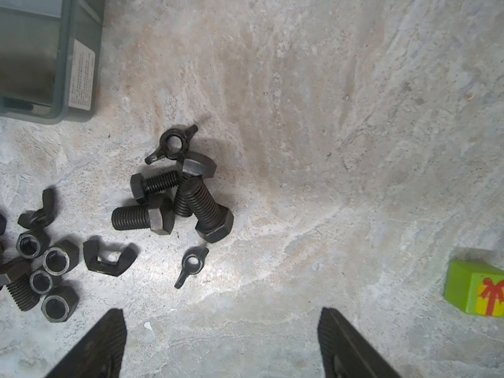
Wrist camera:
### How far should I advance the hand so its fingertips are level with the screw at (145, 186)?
Around 3.8 inches to go.

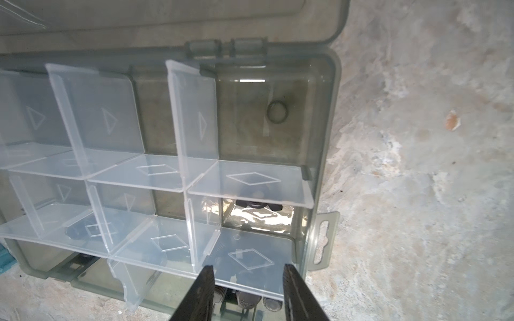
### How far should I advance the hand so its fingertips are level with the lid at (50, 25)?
Around 5.1 inches to go.

